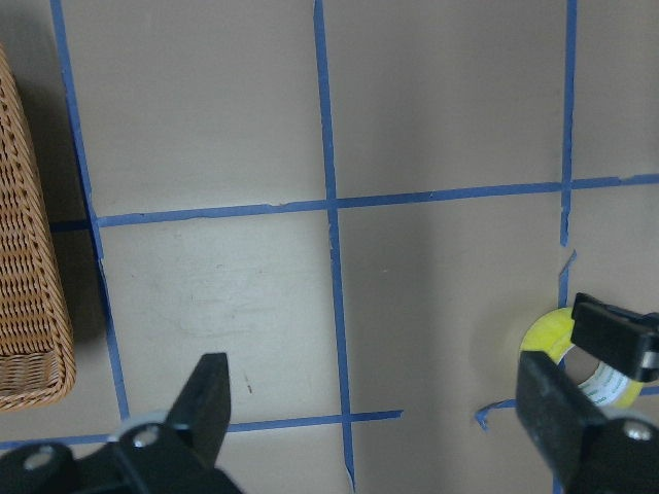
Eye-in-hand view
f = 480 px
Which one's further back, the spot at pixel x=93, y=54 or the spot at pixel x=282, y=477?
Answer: The spot at pixel x=282, y=477.
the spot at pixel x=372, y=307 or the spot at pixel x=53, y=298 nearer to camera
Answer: The spot at pixel x=53, y=298.
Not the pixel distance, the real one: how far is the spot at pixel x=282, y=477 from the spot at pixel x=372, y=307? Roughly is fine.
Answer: About 22 centimetres.
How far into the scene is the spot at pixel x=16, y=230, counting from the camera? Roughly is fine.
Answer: About 46 centimetres.
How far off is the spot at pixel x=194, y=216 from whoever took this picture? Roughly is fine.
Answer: About 48 centimetres.
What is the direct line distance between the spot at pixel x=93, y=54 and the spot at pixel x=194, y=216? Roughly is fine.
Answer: About 17 centimetres.
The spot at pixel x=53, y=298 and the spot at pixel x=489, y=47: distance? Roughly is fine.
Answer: About 46 centimetres.
